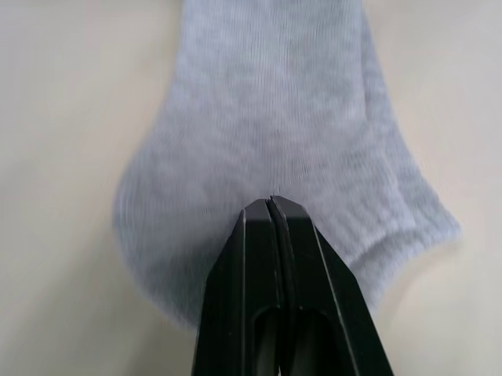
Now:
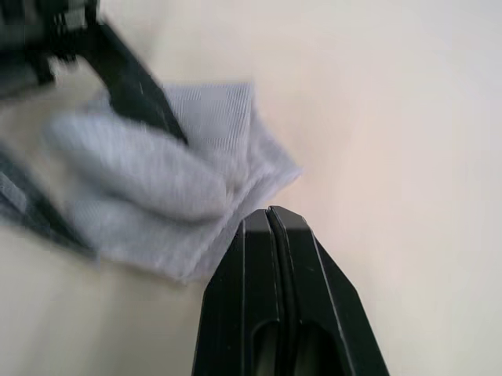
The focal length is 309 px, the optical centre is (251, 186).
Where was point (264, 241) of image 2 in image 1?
on the gripper
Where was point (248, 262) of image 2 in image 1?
on the gripper
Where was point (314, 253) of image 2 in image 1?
on the gripper
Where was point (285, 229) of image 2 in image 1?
on the gripper
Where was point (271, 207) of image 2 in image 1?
on the gripper
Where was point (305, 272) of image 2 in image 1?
on the gripper
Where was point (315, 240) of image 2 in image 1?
on the gripper
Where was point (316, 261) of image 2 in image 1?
on the gripper
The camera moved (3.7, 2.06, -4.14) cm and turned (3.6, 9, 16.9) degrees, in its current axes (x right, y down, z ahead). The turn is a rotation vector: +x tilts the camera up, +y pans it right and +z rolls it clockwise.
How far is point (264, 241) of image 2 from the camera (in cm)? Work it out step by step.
In image 1: it moves with the camera, so can't triangulate
Depth ≈ 7.1 cm
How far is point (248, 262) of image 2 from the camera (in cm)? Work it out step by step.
In image 1: it moves with the camera, so can't triangulate
Depth ≈ 6.5 cm
